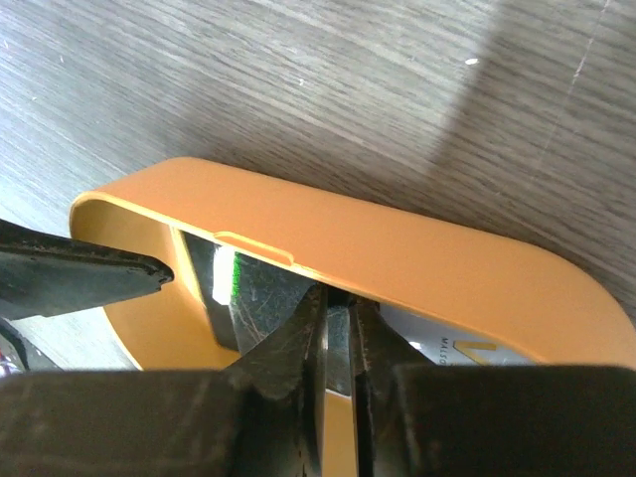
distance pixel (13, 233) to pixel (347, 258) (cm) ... 10.9
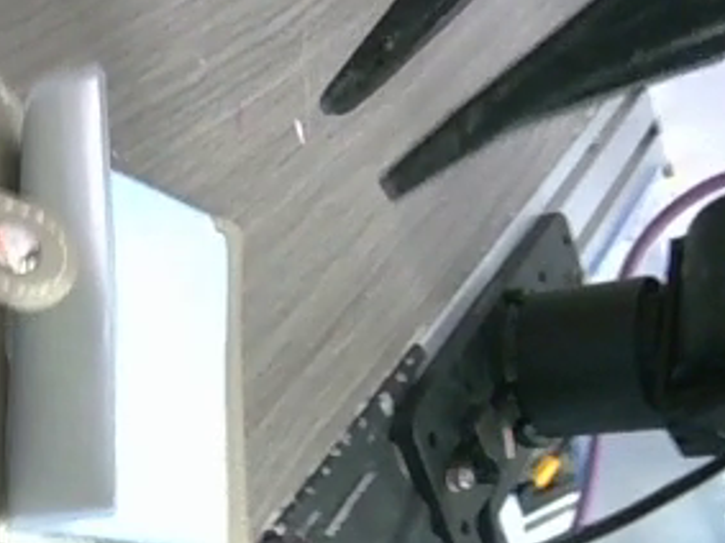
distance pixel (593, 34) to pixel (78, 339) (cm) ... 10.7
